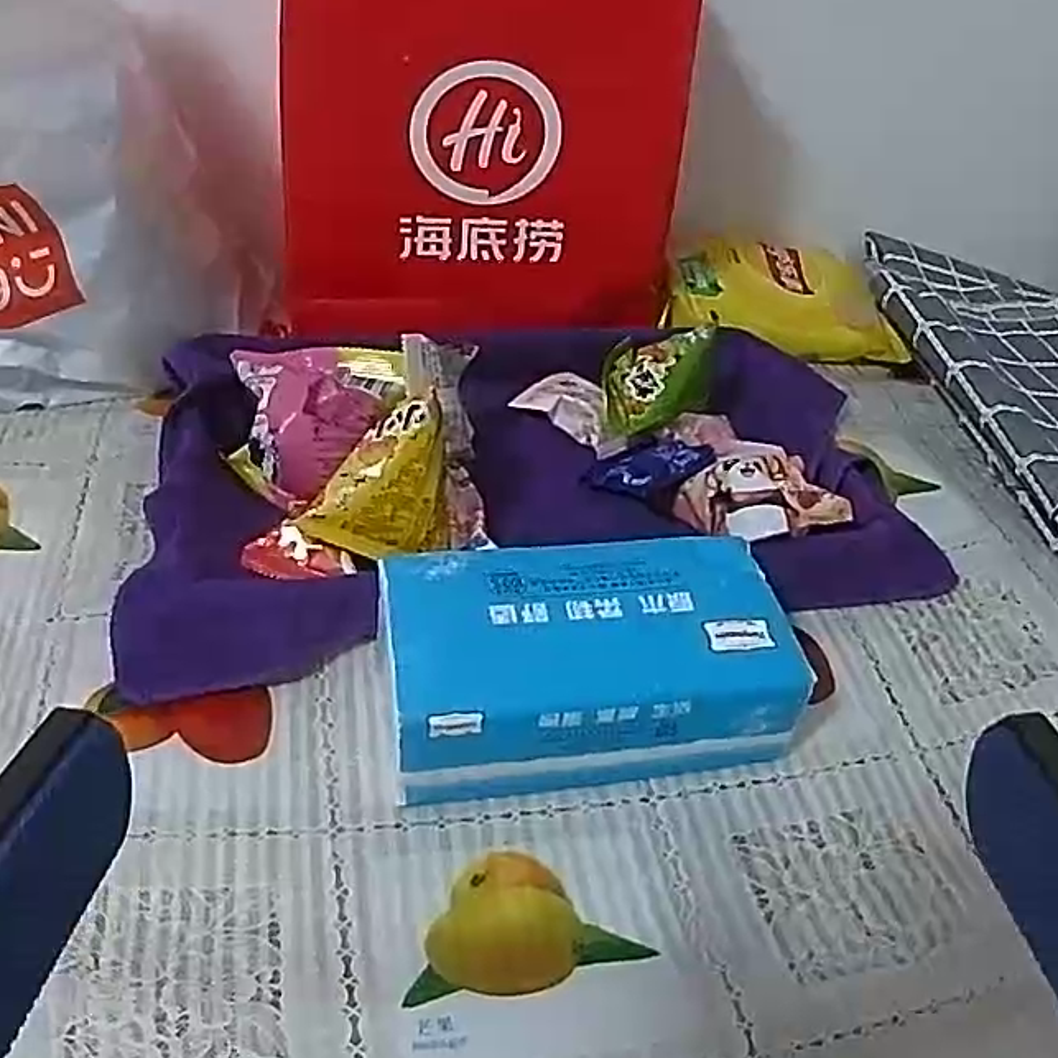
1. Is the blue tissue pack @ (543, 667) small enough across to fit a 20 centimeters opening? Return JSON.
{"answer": true}
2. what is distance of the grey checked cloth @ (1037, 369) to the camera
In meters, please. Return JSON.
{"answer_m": 0.661}
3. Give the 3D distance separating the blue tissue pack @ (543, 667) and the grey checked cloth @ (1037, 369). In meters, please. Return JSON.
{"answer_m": 0.486}
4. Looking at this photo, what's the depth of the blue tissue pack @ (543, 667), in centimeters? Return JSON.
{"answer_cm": 35.1}
